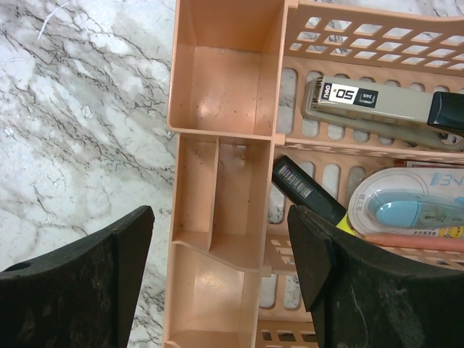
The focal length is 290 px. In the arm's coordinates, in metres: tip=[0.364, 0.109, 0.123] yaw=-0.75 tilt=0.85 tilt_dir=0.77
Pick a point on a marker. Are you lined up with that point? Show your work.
Marker: pixel (308, 190)
Spot straight below the gripper: (218, 199)
Gap right in the image ~ 0.077 m
Gap up in the image ~ 0.003 m
Image right, in the arm's axes = (cos(yaw), sin(yaw)) = (cos(-0.75), sin(-0.75)) = (0.732, -0.682)
Image up, in the arm's axes = (-sin(yaw), cos(yaw)) = (0.682, 0.732)
Move = gap right * image right + gap up * image up = 0.077 * (0.732, -0.682) + 0.003 * (0.682, 0.732) = (0.058, -0.050) m
Goal = tip + move = (0.364, 0.109) + (0.058, -0.050) = (0.422, 0.059) m
Length of the move = sqrt(0.058**2 + (-0.050)**2) = 0.077 m
Lined up (within 0.02 m)? 0.077 >= 0.02, so no
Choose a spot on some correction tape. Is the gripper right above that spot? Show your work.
Correction tape: pixel (409, 210)
Spot straight below the gripper: (218, 199)
Gap right in the image ~ 0.154 m
Gap up in the image ~ -0.013 m
Image right, in the arm's axes = (cos(yaw), sin(yaw)) = (cos(-0.75), sin(-0.75)) = (0.732, -0.682)
Image up, in the arm's axes = (-sin(yaw), cos(yaw)) = (0.682, 0.732)
Move = gap right * image right + gap up * image up = 0.154 * (0.732, -0.682) + (-0.013) * (0.682, 0.732) = (0.104, -0.115) m
Goal = tip + move = (0.364, 0.109) + (0.104, -0.115) = (0.468, -0.006) m
Length of the move = sqrt(0.104**2 + (-0.115)**2) = 0.155 m
Lined up (within 0.02 m)? 0.155 >= 0.02, so no
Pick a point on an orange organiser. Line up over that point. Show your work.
Orange organiser: pixel (225, 80)
Spot straight below the gripper: (218, 199)
Gap right in the image ~ 0.007 m
Gap up in the image ~ 0.098 m
Image right, in the arm's axes = (cos(yaw), sin(yaw)) = (cos(-0.75), sin(-0.75)) = (0.732, -0.682)
Image up, in the arm's axes = (-sin(yaw), cos(yaw)) = (0.682, 0.732)
Move = gap right * image right + gap up * image up = 0.007 * (0.732, -0.682) + 0.098 * (0.682, 0.732) = (0.072, 0.067) m
Goal = tip + move = (0.364, 0.109) + (0.072, 0.067) = (0.436, 0.176) m
Length of the move = sqrt(0.072**2 + 0.067**2) = 0.098 m
Lined up before moving (within 0.02 m)? 0.098 >= 0.02, so no
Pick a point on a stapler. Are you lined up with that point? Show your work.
Stapler: pixel (377, 109)
Spot straight below the gripper: (218, 199)
Gap right in the image ~ 0.119 m
Gap up in the image ~ 0.066 m
Image right, in the arm's axes = (cos(yaw), sin(yaw)) = (cos(-0.75), sin(-0.75)) = (0.732, -0.682)
Image up, in the arm's axes = (-sin(yaw), cos(yaw)) = (0.682, 0.732)
Move = gap right * image right + gap up * image up = 0.119 * (0.732, -0.682) + 0.066 * (0.682, 0.732) = (0.132, -0.033) m
Goal = tip + move = (0.364, 0.109) + (0.132, -0.033) = (0.496, 0.076) m
Length of the move = sqrt(0.132**2 + (-0.033)**2) = 0.136 m
Lined up (within 0.02 m)? 0.136 >= 0.02, so no
